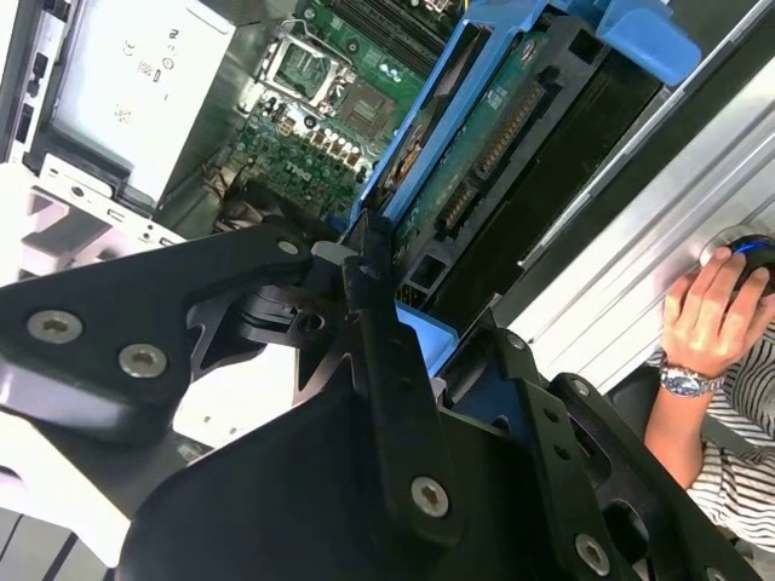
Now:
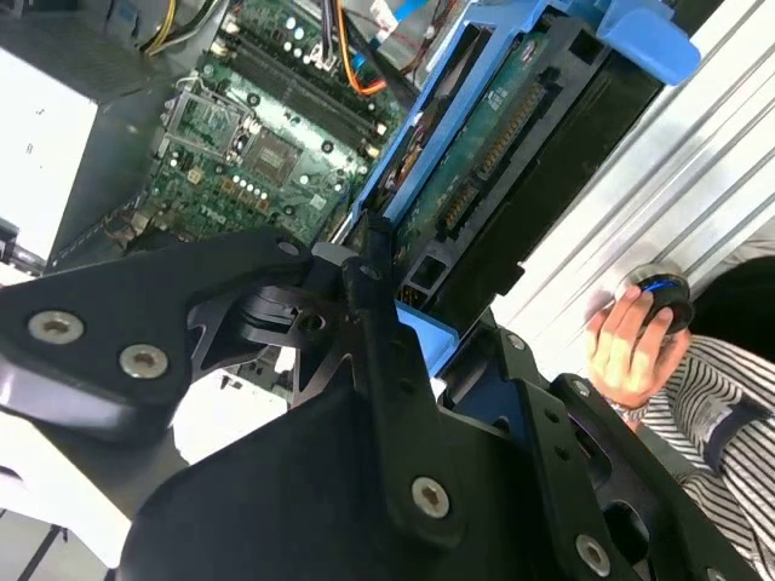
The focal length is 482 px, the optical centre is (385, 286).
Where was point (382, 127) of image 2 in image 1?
hidden
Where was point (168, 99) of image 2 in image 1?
[272, 42]
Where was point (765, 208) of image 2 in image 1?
out of view
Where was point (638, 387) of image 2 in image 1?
[727, 352]
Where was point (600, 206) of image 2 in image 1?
[692, 164]
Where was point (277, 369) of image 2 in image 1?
hidden
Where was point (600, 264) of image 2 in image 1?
[686, 226]
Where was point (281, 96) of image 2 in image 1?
[383, 42]
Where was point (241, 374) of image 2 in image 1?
hidden
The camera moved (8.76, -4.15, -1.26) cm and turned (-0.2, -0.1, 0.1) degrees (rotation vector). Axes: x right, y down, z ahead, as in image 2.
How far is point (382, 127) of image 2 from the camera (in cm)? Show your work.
Match in image 1: hidden, so can't triangulate
Depth: about 40.8 cm
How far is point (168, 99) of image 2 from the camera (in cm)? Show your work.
Match in image 1: (272, 42)
Lens distortion: small
With the camera's turn undone = (272, 42) rotated by (0.2, 0.1, -0.1) degrees = (272, 40)
Parallax in x = 272 - 168 = 104 px
Pixels from centre = 272 - 385 = -113 px
Depth = (focal length * move right - pixels from centre * move ahead) / parallax = (482 * 8.76 - (-113) * (-1.26)) / 104 = (4222.32 - 142.38) / 104 = 4079.94 / 104 = 39.2 cm
